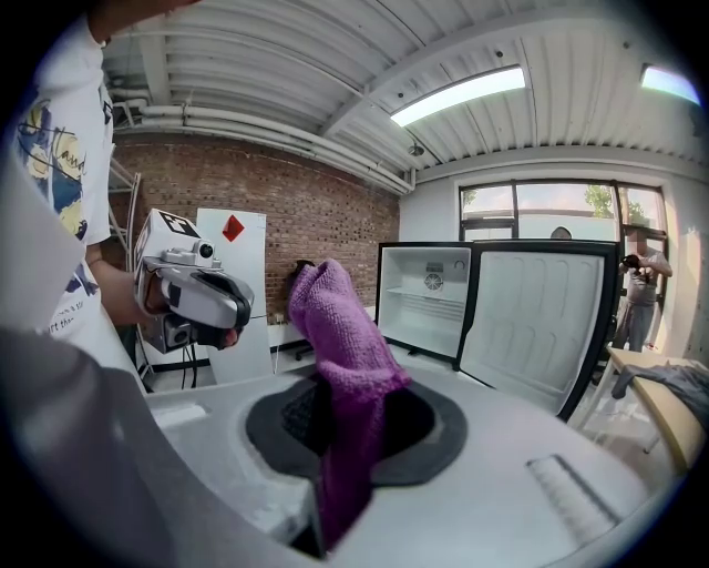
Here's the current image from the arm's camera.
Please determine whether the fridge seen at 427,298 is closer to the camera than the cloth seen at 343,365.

Nope

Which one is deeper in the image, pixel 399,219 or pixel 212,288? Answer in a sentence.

Given pixel 212,288 and pixel 399,219, the farther one from the lens is pixel 399,219.

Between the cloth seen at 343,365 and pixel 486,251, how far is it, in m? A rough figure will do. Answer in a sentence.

A string stretched from pixel 486,251 to the cloth seen at 343,365 would measure 0.5 m.

